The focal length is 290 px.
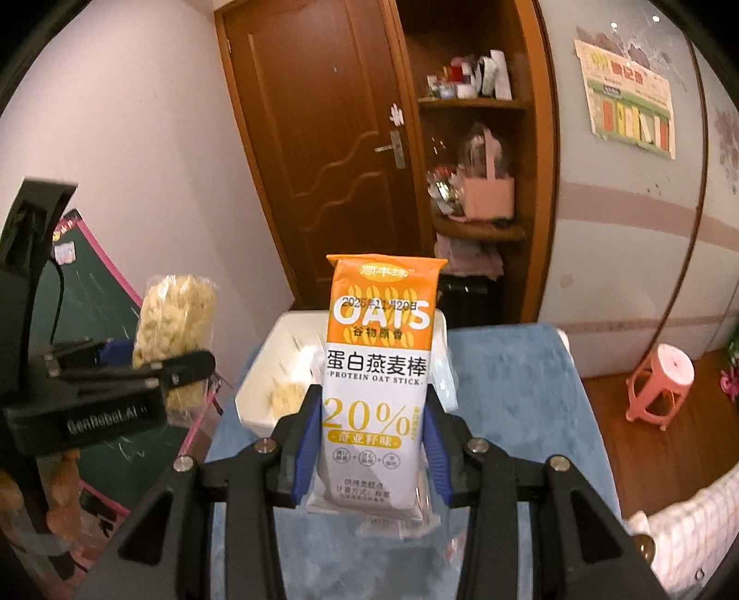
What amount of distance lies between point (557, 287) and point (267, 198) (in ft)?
4.847

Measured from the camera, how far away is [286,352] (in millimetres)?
549

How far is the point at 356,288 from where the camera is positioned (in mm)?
105

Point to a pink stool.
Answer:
(660, 383)

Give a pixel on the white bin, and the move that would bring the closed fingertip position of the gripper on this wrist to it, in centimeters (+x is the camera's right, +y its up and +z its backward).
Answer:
[259,383], offset (-19.3, -7.8, -32.5)

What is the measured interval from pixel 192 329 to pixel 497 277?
3.842 ft

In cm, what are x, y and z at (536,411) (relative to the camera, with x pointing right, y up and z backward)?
(26.4, -14.9, -37.6)

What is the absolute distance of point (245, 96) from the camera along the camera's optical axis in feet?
3.384

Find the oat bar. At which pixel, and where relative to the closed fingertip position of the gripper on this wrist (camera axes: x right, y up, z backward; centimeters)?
(379, 369), offset (0.2, 1.7, 2.7)

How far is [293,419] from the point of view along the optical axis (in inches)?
3.56

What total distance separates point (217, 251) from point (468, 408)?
1193mm

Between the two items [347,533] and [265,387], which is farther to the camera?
[265,387]

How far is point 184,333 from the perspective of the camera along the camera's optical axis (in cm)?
14.4

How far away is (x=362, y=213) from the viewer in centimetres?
142.1

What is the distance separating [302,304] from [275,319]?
287 mm

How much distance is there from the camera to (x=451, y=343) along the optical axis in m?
0.524

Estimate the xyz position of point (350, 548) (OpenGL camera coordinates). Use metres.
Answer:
(-0.026, -0.301, -0.276)

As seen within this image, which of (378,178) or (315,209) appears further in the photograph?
(315,209)

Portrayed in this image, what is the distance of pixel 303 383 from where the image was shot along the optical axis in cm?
50.9

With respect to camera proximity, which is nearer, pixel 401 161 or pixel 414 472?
pixel 414 472
